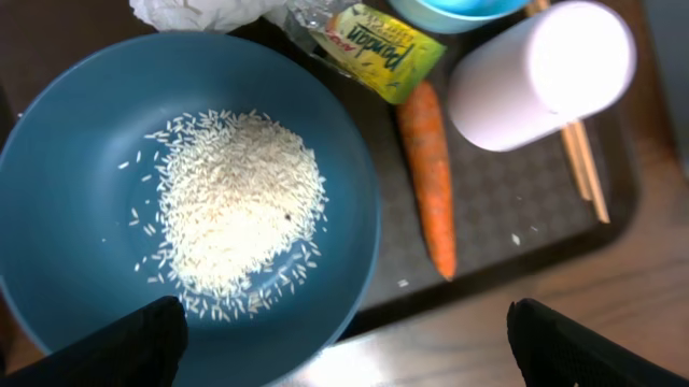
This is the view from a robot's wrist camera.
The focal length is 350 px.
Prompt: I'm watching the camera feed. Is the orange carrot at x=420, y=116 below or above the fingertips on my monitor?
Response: The orange carrot at x=420, y=116 appears above the fingertips in the frame.

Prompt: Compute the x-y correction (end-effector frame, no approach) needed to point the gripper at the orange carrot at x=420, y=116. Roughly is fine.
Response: Approximately 5 cm to the right and 2 cm up.

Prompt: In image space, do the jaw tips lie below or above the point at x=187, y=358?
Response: In the picture, the jaw tips are above the point at x=187, y=358.

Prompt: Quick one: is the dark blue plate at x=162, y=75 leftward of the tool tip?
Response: Yes.

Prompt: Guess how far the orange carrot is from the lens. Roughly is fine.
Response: That's 22 cm.

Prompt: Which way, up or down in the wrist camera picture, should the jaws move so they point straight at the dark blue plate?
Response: The gripper should go up.

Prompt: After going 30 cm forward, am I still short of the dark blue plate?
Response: No.

